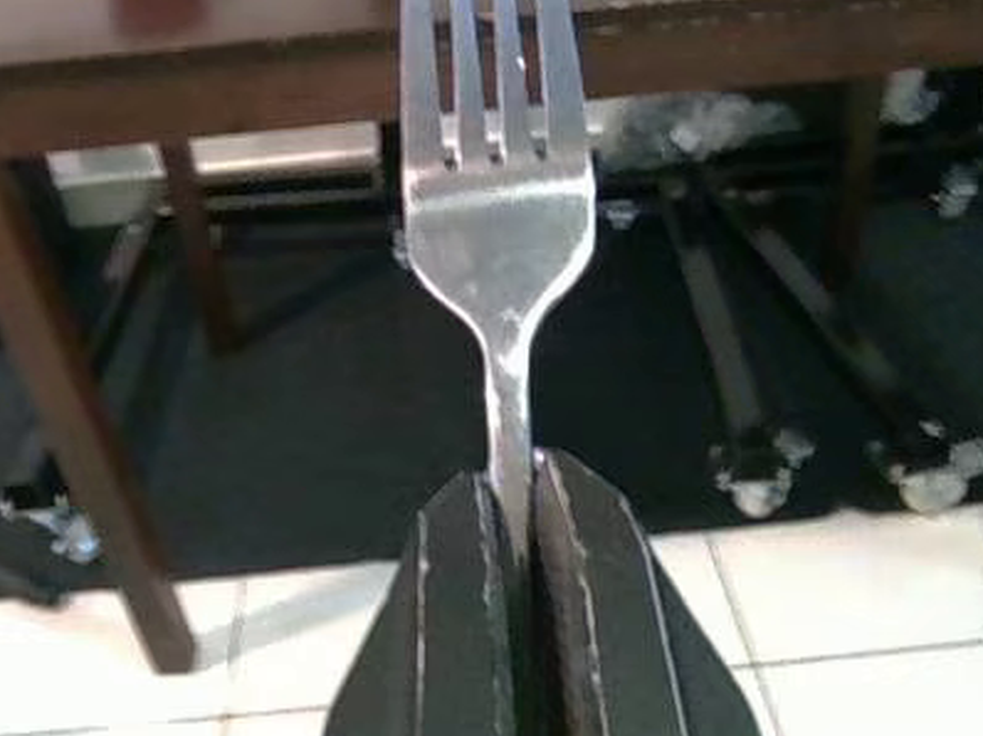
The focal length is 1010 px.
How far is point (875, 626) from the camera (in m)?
0.970
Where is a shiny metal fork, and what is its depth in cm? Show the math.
Pixel: (500, 213)
Opposite edges: (403, 213), (593, 208)
Size in pixels = sqrt((593 - 403)^2 + (213 - 208)^2) = 190 px
Real size: about 2.3 cm
Depth = focal length * real size / size in pixels = 1010 * 2.3 / 190 = 12.2 cm
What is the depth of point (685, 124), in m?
1.467
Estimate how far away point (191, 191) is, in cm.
127.0
